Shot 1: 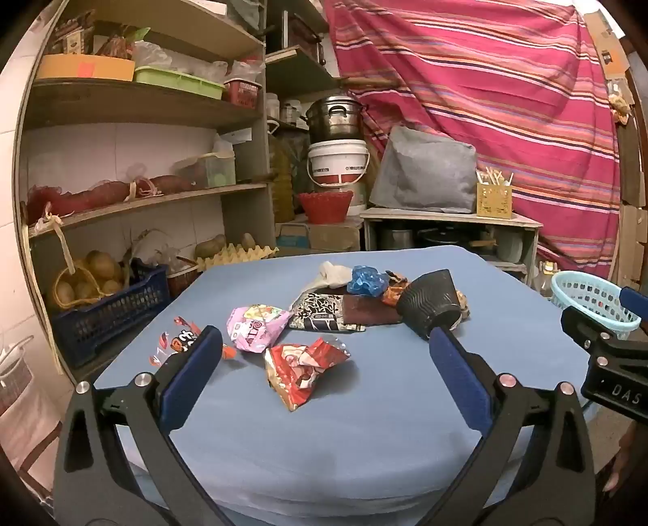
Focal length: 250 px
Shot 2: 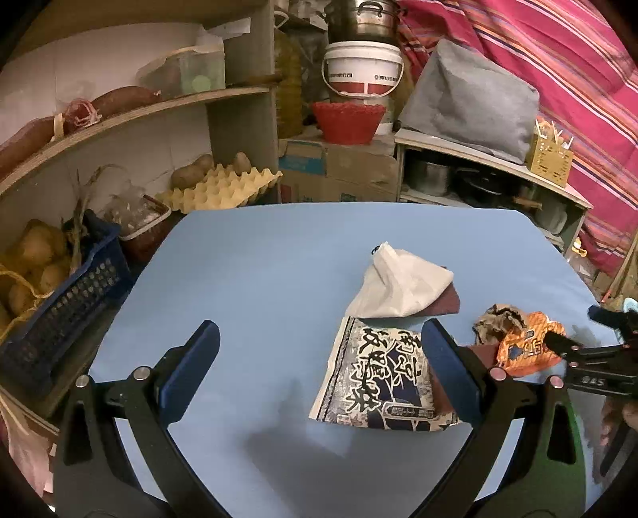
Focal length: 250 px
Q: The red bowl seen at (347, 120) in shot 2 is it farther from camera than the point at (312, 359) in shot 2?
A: yes
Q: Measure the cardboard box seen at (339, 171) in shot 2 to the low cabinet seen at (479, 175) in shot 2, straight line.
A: They're about 508 millimeters apart.
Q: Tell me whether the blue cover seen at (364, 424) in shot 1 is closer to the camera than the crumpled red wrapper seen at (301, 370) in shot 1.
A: yes
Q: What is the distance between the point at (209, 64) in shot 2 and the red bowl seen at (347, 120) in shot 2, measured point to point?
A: About 404 millimeters.
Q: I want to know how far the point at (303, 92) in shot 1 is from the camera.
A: 1235 millimeters from the camera.
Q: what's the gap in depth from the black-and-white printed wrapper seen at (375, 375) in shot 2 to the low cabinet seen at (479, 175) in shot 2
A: My estimate is 533 millimeters.
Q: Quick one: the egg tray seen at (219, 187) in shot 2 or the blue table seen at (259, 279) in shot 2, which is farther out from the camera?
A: The egg tray is more distant.
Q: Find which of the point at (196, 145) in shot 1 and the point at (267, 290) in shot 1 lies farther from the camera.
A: The point at (196, 145) in shot 1 is further.
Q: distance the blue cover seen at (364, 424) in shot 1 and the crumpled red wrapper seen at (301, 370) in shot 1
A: That's roughly 80 millimeters.
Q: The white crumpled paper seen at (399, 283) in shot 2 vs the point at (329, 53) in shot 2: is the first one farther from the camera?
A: no
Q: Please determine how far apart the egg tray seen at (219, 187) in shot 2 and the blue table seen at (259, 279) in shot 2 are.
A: Approximately 445 millimeters.
